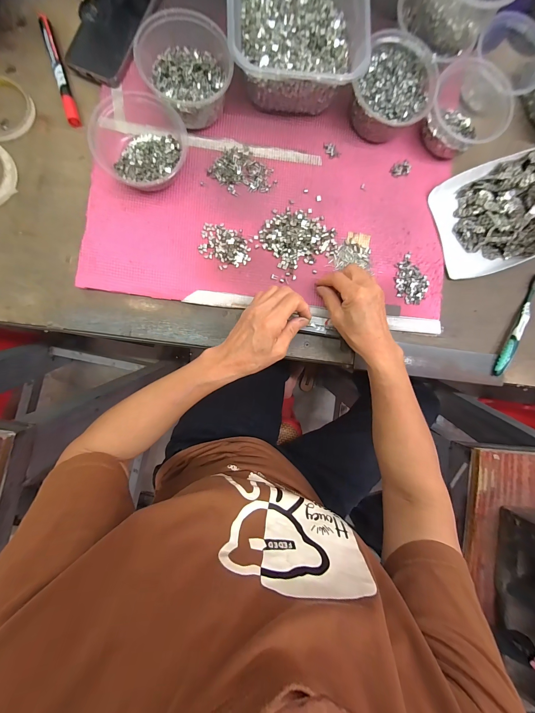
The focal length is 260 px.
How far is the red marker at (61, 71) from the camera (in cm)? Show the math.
Opposite edges: (43, 14), (76, 128)
Physical size across the view ≈ 16.1 cm
Apparent size = √((76 − 43)² + (128 − 14)²) = 119 px
Distance from the camera = focal length × physical size / apparent size = 260 × 16.1 / 119 = 35.2 cm
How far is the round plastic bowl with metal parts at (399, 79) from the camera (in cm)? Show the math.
Opposite edges: (388, 29), (388, 141)
Physical size across the view ≈ 16.0 cm
Apparent size = 141 − 29 = 112 px
Distance from the camera = focal length × physical size / apparent size = 260 × 16.0 / 112 = 37.1 cm
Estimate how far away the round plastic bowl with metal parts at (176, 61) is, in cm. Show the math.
Opposite edges: (189, 9), (189, 130)
Physical size across the view ≈ 15.8 cm
Apparent size = 130 − 9 = 121 px
Distance from the camera = focal length × physical size / apparent size = 260 × 15.8 / 121 = 34.0 cm
